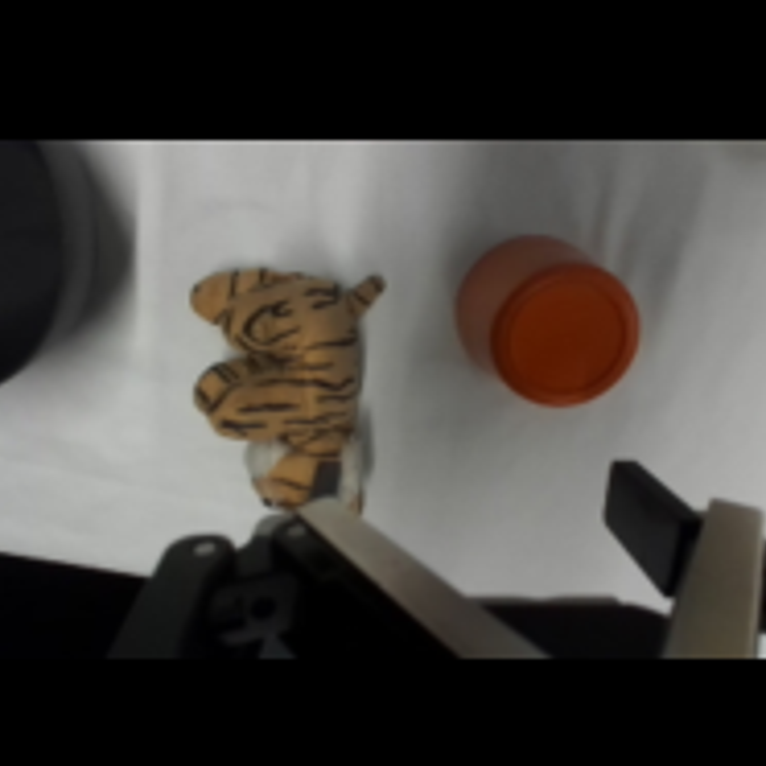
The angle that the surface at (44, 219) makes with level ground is 1 deg.
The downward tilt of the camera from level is 75 deg.
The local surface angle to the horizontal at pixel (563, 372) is 3 deg.
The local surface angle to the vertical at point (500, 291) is 9 deg.
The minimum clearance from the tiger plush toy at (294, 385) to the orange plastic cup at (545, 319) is 0.042 m.
